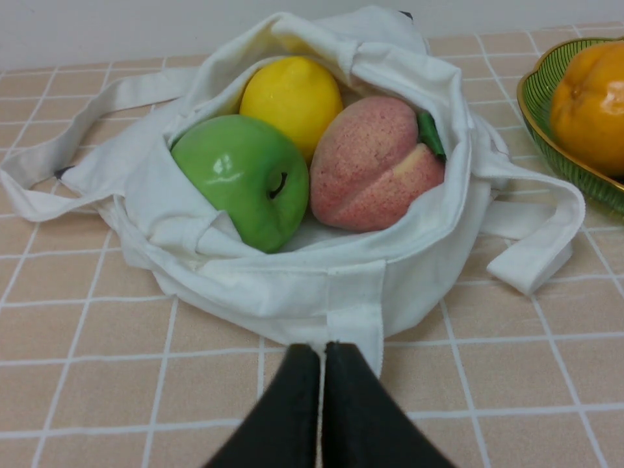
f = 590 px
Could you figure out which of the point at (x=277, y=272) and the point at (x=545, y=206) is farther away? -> the point at (x=545, y=206)
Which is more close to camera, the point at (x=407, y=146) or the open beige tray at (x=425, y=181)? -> not in the image
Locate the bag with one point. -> (x=307, y=286)
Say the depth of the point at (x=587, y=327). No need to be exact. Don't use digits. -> thirty centimetres
